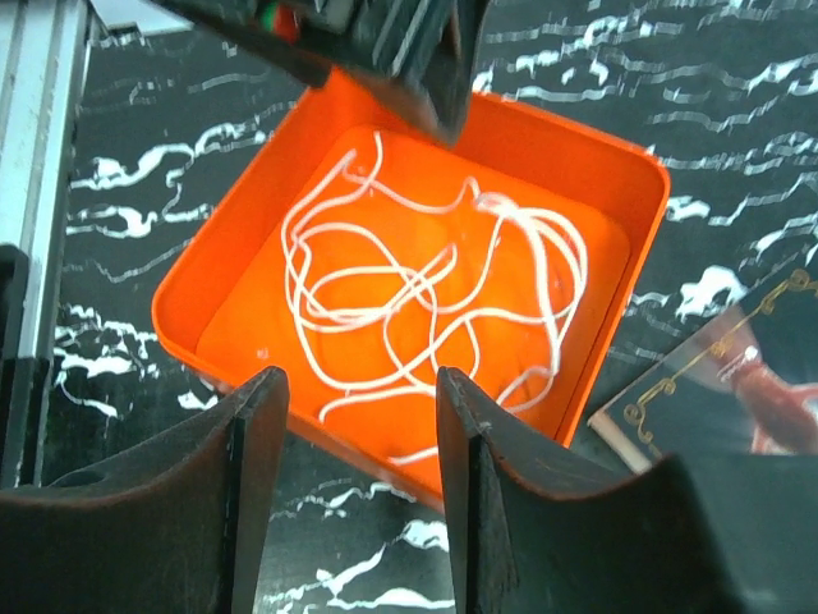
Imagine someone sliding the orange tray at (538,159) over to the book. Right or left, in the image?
Right.
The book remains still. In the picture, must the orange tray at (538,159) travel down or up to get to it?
Down.
